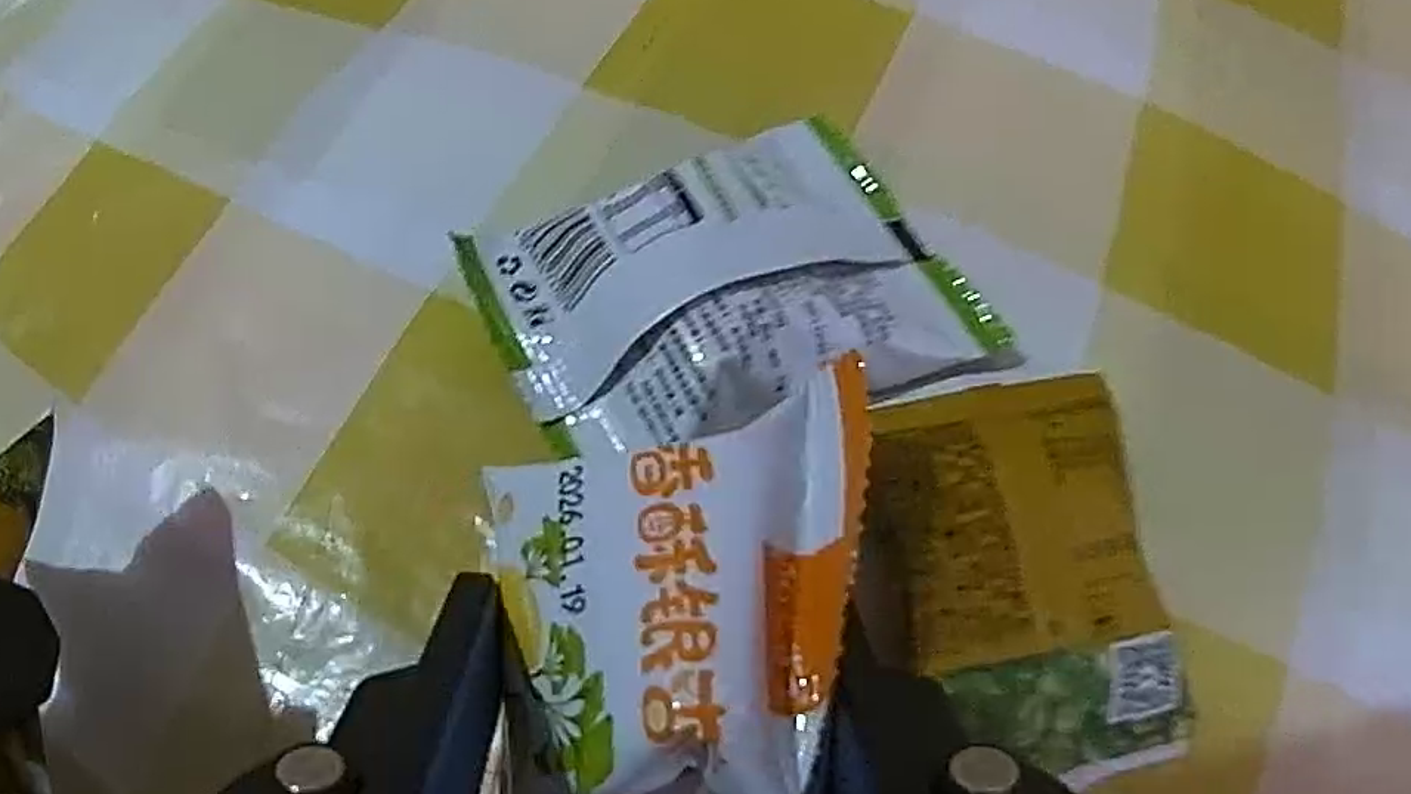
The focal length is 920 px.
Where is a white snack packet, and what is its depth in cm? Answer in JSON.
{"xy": [656, 312], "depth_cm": 13.4}
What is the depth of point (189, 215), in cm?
17.9
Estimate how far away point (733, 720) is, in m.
0.088
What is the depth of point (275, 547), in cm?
14.4
